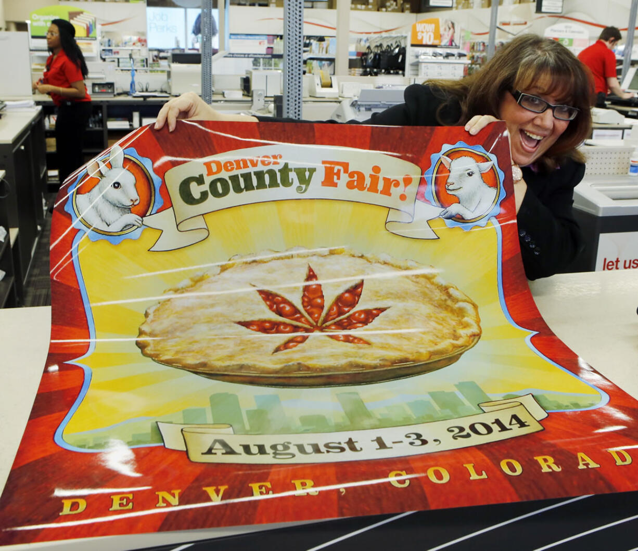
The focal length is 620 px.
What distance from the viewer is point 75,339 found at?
1.07 m

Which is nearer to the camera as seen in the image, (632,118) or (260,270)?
(260,270)

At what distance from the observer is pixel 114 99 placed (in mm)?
6387

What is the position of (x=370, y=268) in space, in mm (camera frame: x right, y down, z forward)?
(104, -14, 1242)

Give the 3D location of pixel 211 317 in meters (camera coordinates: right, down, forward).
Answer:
(-0.20, 0.08, 1.13)

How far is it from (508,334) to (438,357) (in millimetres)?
171

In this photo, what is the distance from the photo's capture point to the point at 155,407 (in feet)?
2.97

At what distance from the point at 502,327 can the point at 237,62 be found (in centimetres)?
672

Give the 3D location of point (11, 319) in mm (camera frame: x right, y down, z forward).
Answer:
(-652, 93, 1317)

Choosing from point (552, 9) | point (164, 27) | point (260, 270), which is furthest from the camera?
point (164, 27)

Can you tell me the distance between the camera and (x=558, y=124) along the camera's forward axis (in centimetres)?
154

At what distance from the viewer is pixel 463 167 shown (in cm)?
137

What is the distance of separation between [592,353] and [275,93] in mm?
4716

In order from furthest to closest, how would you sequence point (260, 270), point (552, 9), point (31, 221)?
point (552, 9) > point (31, 221) > point (260, 270)

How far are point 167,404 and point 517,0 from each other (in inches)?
548

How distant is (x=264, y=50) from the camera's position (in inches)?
527

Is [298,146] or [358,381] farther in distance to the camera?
[298,146]

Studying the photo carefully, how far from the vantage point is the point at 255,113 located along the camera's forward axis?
4.56 metres

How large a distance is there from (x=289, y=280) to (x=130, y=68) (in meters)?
7.03

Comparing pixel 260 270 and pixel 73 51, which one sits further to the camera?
pixel 73 51

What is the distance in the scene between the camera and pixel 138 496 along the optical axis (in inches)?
28.5

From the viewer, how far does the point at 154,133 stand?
1.32 m

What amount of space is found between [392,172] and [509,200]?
264mm
